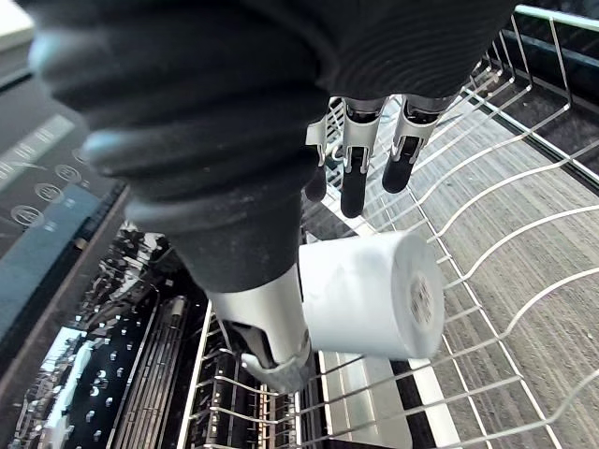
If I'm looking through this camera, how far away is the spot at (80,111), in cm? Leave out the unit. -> 4.4
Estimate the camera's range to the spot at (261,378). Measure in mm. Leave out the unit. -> 83
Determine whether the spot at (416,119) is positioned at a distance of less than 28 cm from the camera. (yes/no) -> yes
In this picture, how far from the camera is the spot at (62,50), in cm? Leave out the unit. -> 3.8
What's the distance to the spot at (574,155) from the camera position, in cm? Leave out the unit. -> 21.3
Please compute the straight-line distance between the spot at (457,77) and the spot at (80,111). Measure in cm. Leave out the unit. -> 8.5
